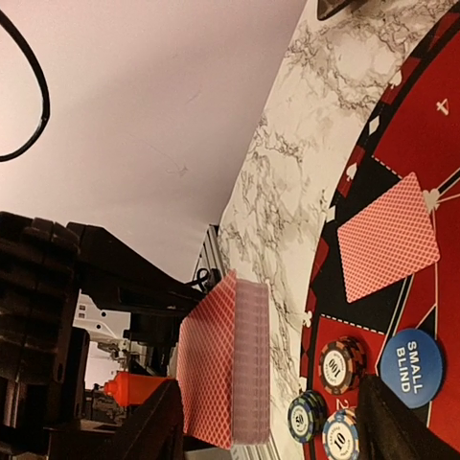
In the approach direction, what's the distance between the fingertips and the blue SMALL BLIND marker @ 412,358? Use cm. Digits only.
5.8
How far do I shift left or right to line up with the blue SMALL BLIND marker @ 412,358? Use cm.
right 8.4
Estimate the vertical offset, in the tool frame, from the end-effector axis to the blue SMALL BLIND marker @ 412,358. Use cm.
down 5.6
